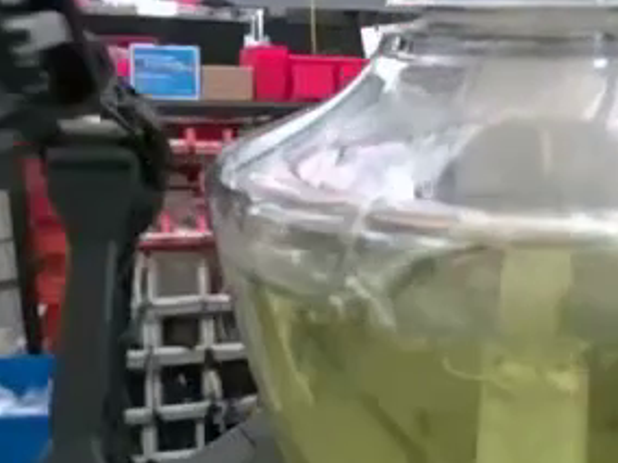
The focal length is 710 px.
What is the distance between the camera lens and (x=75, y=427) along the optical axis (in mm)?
523

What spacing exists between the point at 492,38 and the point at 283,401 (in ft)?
0.14

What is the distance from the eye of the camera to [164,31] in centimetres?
419.6

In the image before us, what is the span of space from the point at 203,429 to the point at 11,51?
2.15m

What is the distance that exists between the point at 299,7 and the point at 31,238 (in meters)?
3.20

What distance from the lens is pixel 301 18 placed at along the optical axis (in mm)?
5138

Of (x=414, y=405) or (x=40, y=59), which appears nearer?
(x=414, y=405)

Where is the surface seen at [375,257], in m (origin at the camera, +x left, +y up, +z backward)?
(-0.006, -0.002, -0.061)

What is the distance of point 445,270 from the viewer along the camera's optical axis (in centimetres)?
5.8

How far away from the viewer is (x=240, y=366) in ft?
7.33

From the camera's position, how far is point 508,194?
0.06 meters

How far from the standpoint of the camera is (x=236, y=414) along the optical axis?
7.405ft

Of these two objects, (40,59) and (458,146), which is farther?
(40,59)

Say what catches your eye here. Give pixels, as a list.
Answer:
- clear yellow-green soap bottle (573, 329)

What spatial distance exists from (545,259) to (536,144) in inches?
0.47

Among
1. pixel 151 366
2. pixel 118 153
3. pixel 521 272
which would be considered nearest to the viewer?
pixel 521 272

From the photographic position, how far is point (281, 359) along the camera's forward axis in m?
0.07

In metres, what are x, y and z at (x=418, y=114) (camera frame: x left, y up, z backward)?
(-0.011, 0.011, -0.067)
